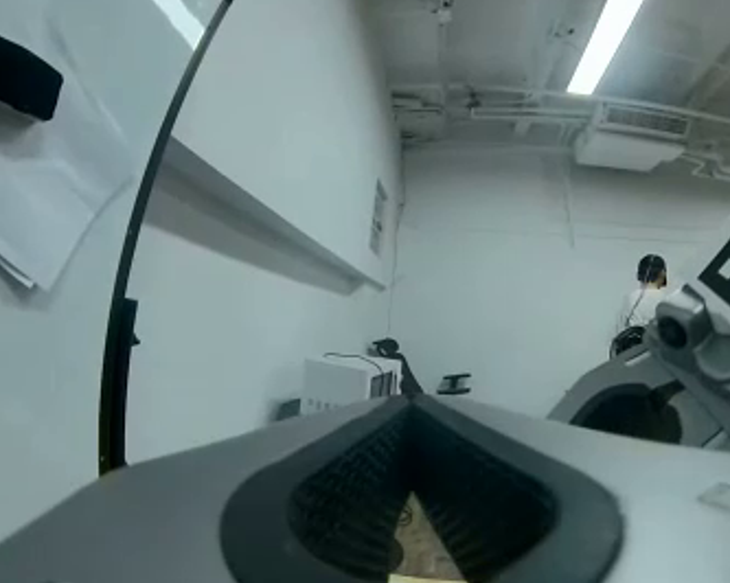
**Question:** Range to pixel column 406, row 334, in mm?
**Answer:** 3056 mm

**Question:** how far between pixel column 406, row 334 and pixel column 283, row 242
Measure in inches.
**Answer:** 72.9 in

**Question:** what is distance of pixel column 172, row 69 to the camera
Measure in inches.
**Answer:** 16.4 in

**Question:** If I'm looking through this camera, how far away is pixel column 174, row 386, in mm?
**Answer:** 910 mm

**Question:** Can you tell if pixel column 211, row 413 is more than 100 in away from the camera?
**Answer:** no

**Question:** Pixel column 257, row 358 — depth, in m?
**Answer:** 1.356 m

